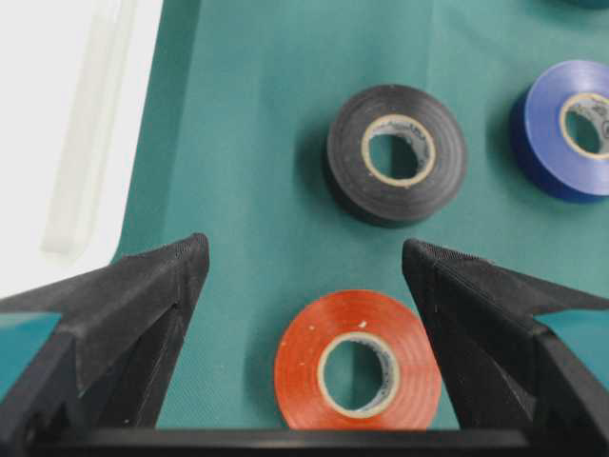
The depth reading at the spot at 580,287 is 12.0 inches.
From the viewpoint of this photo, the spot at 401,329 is 10.7 inches away.
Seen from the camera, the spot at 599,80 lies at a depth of 12.4 inches.
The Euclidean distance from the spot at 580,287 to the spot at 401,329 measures 4.1 inches.
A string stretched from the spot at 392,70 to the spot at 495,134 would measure 2.5 inches.
